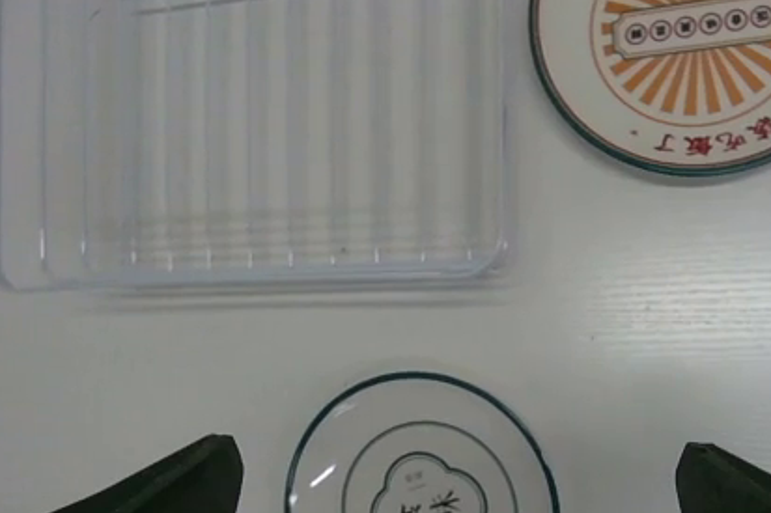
1. By how much should the gripper move forward to bring its tips level with the plate at (420, 491)? I need it in centimetres. No need to be exact. Return JSON.
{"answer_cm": 16}
2. left or right of the gripper, the plate at (420, 491)? Return JSON.
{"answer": "left"}
